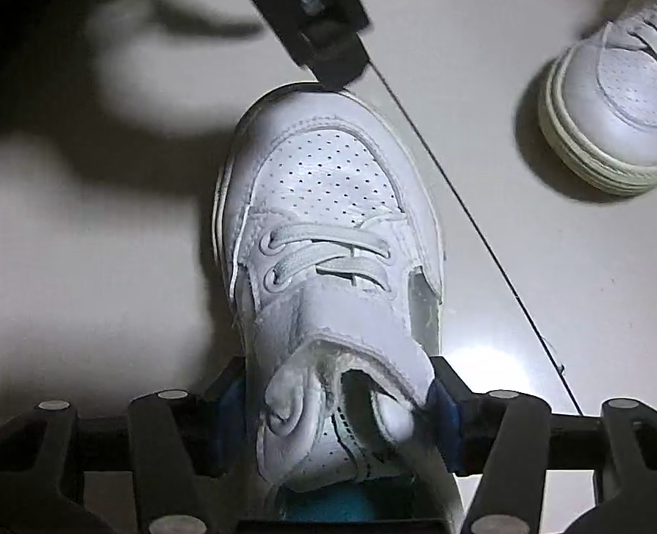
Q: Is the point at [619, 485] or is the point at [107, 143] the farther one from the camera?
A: the point at [107, 143]
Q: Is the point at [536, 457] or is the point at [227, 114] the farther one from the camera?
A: the point at [227, 114]
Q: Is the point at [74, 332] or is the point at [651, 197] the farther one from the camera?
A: the point at [651, 197]
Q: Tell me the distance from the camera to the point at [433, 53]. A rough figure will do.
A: roughly 25 cm
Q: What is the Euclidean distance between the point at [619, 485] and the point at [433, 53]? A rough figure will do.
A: roughly 23 cm
